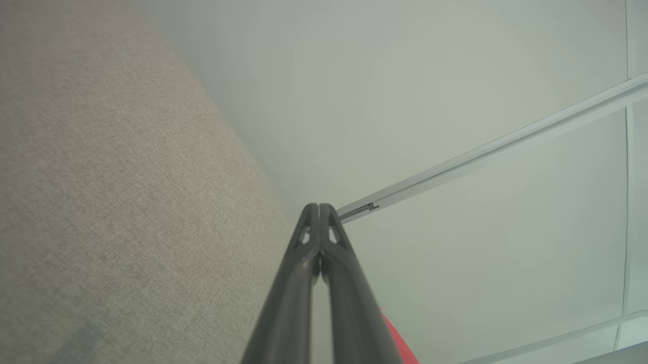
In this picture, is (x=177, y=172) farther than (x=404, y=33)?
No

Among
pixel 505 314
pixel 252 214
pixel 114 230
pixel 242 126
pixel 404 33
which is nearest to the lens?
pixel 114 230

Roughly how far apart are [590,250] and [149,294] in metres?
1.31

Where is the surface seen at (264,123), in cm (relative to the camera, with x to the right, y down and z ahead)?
(-16.3, -19.3, 68.2)

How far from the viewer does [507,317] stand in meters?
1.02

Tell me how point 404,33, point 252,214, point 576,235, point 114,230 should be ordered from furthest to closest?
point 576,235, point 404,33, point 252,214, point 114,230

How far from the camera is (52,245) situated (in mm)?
135

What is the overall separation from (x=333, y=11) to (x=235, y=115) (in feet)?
1.16

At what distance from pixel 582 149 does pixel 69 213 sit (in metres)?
1.10

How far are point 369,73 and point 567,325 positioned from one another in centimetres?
137.6

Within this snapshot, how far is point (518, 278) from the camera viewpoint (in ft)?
3.04

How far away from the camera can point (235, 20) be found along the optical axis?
579 millimetres

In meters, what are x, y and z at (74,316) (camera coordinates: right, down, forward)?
(-0.140, 0.069, 0.131)

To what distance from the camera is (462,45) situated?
59.1cm

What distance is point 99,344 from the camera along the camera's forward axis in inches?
5.35

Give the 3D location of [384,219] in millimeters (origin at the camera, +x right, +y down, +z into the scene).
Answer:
(204, 88, 836)

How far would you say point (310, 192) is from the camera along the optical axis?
30.61 inches

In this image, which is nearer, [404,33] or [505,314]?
[404,33]

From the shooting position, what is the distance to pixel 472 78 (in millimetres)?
626

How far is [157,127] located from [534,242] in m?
1.12

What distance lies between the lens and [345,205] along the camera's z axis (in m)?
0.80

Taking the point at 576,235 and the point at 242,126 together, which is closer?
the point at 242,126

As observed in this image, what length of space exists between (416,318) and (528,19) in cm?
106.2
